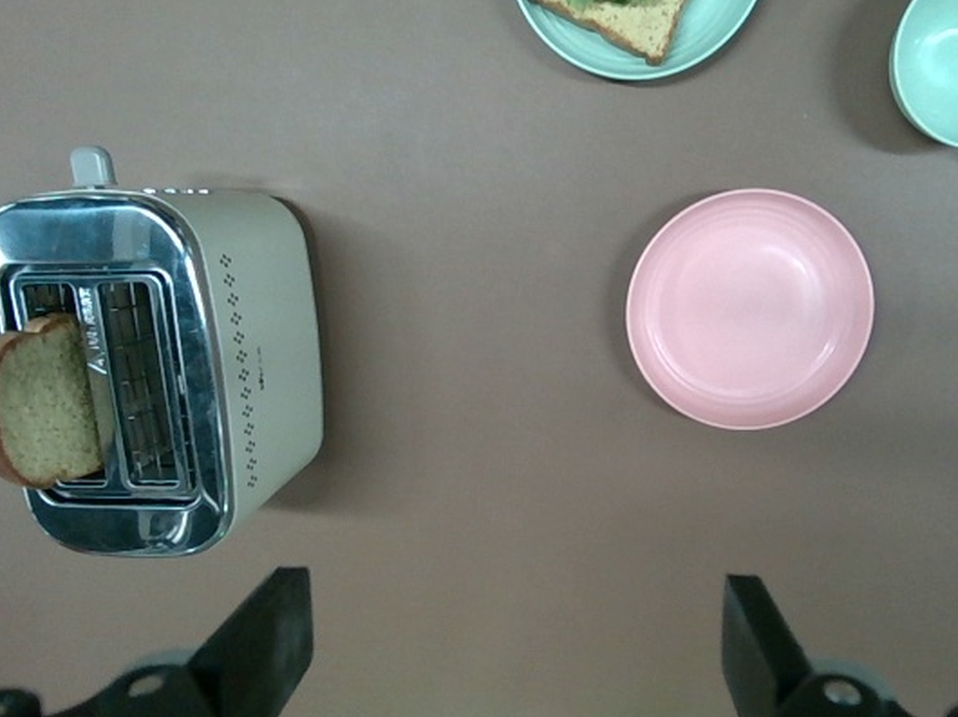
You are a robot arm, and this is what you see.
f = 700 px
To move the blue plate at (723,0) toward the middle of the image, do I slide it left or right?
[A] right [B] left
[B]
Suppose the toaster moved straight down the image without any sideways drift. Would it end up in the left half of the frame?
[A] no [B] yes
[B]
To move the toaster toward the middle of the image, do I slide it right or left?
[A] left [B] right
[B]
